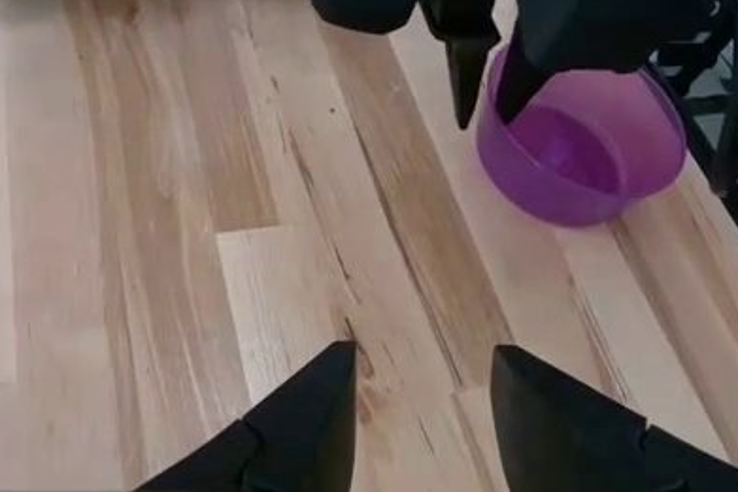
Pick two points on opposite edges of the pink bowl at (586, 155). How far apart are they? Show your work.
True size ~ 11.4 cm
Edges: (477, 129), (682, 162)
Size in the image = sqrt((682 - 477)**2 + (162 - 129)**2) = 208 px
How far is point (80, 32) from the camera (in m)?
0.344
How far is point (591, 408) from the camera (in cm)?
7.8
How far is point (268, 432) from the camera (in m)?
0.072
